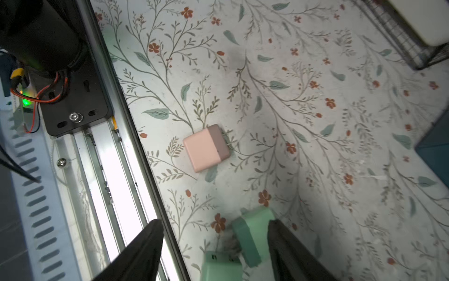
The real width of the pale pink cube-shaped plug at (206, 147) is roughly 4.4 centimeters.
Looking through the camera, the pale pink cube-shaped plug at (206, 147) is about 18.1 centimeters away.
